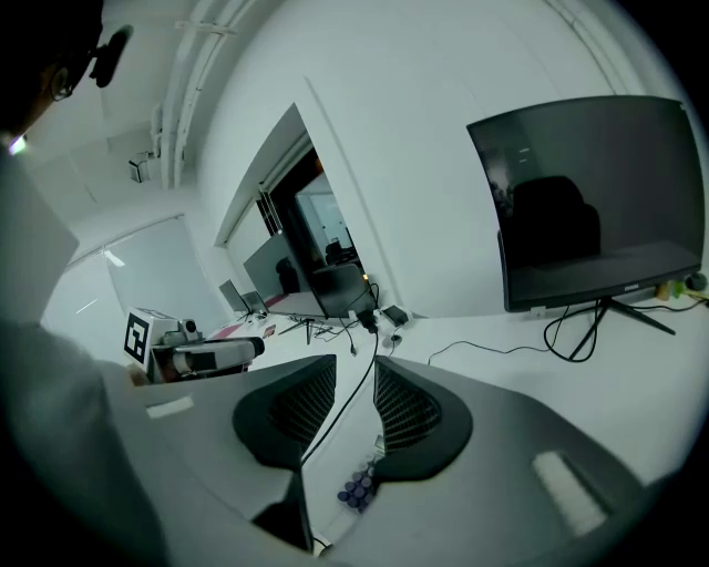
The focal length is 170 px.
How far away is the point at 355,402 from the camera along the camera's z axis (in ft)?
1.14

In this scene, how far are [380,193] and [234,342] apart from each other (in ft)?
1.87

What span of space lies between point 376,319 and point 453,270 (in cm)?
31.9

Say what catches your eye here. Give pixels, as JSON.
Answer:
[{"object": "dark cable", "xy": [356, 390]}]

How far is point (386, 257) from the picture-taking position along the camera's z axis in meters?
0.62

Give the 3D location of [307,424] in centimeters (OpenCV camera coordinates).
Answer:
(-2.5, 7.8, 7.1)

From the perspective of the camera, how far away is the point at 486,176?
0.701 feet

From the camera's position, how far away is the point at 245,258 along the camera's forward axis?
172.5cm

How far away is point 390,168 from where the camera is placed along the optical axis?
1.583 ft

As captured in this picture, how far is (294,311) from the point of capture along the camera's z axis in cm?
76.6

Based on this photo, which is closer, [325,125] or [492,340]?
[492,340]

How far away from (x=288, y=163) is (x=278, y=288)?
0.81m

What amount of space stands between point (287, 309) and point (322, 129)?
0.82 metres

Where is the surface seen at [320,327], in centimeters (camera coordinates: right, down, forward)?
(-16.5, 24.3, 80.1)

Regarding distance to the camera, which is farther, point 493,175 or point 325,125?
point 325,125

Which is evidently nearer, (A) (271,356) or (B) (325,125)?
(B) (325,125)

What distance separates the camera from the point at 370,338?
1.862 feet

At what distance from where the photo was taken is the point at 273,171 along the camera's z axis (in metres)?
0.97
